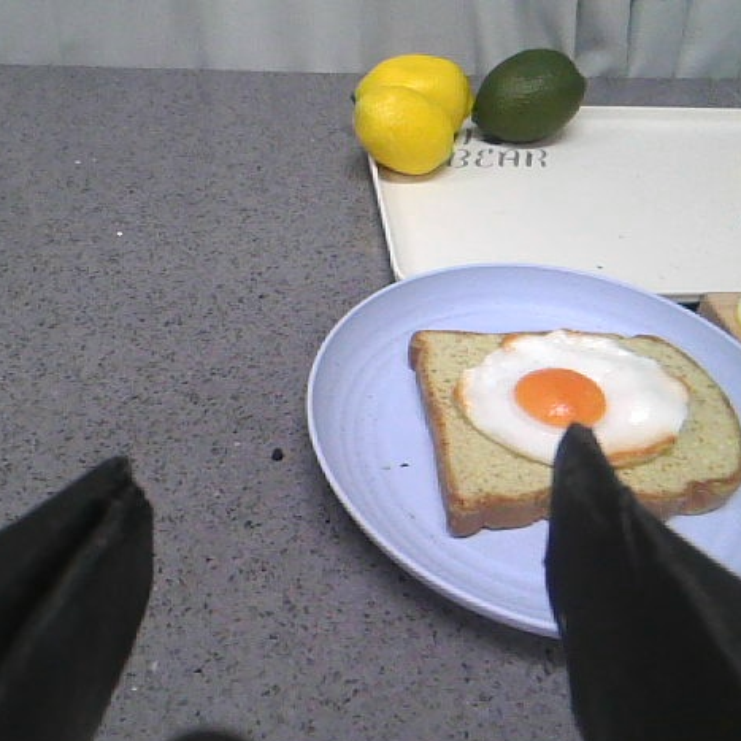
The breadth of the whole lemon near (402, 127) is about 70 millimetres.
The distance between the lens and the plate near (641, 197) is 566 millimetres.
